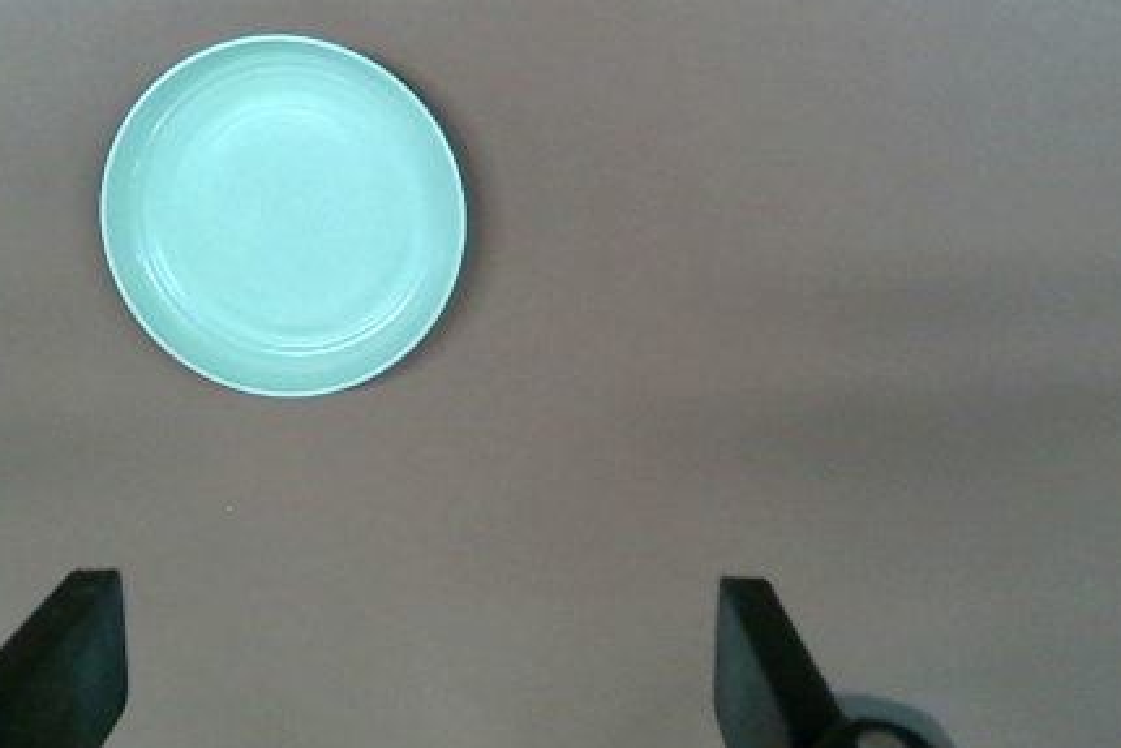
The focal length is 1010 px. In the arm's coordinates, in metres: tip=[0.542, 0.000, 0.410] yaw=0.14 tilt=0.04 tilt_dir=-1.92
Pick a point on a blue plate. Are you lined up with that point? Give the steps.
Blue plate: at (285, 204)
Going straight down, the gripper lands at: (482, 231)
Offset right in the image ≈ -0.110 m
Offset up in the image ≈ 0.016 m
Image right, in the arm's axes = (cos(yaw), sin(yaw)) = (cos(0.14), sin(0.14)) = (0.990, 0.140)
Image up, in the arm's axes = (-sin(yaw), cos(yaw)) = (-0.140, 0.990)
Move = offset right · image right + offset up · image up = -0.110 · (0.990, 0.140) + 0.016 · (-0.140, 0.990) = (-0.111, 0.000) m
New position = tip + move = (0.542, 0.000) + (-0.111, 0.000) = (0.431, 0.000) m
Distance to move = √((-0.111)² + 0.000²) = 0.111 m
Lined up (within 0.02 m)? 0.111 ≥ 0.02, so no
